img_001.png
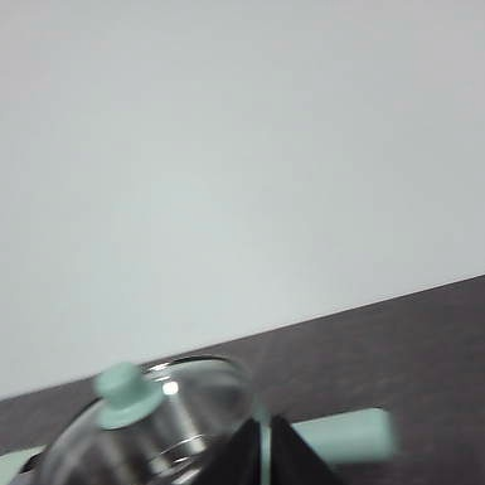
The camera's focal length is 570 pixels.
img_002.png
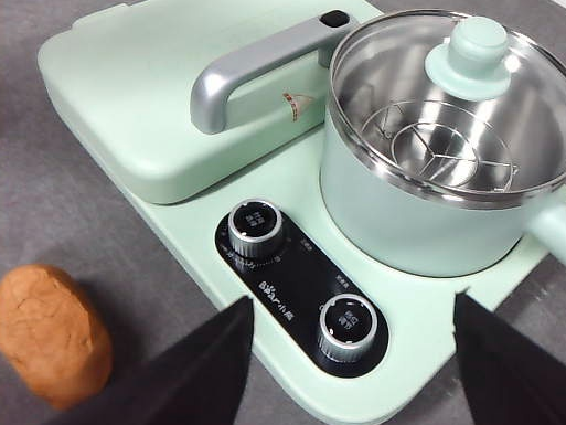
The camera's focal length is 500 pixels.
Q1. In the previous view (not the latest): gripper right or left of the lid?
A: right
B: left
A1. A

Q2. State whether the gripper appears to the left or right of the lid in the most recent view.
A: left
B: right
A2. A

